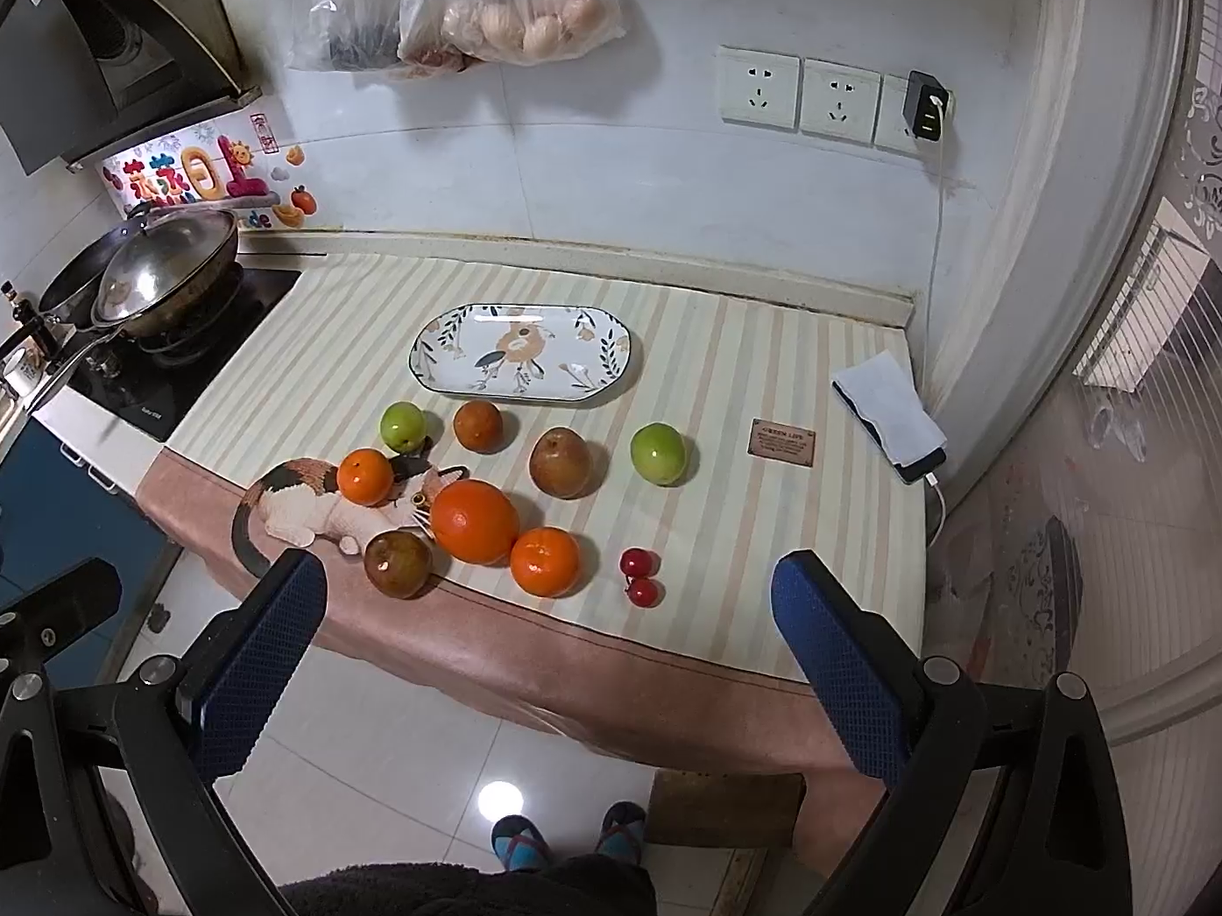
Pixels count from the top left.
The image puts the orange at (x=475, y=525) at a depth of 47.2 cm.
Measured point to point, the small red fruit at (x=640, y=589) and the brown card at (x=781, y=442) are 23.0 cm apart.
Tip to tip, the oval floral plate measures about 27.8 cm.
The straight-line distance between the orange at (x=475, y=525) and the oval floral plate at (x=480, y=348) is 28.6 cm.
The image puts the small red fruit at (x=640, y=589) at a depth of 45.5 cm.
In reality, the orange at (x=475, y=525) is 8.3 cm wide.
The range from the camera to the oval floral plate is 69.3 cm.
